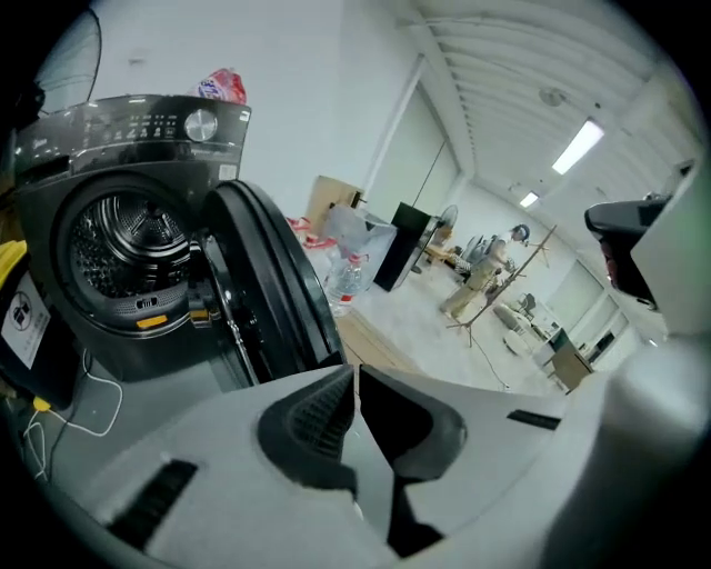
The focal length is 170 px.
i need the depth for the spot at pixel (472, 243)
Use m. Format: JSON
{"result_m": 1.936}

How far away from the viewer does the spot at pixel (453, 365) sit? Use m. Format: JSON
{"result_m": 1.462}

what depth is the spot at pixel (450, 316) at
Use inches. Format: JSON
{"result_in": 89.2}

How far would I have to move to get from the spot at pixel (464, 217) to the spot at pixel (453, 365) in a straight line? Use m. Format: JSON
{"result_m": 4.837}

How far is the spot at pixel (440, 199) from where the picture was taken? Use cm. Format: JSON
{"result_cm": 397.9}

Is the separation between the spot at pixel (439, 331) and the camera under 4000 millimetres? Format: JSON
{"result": true}

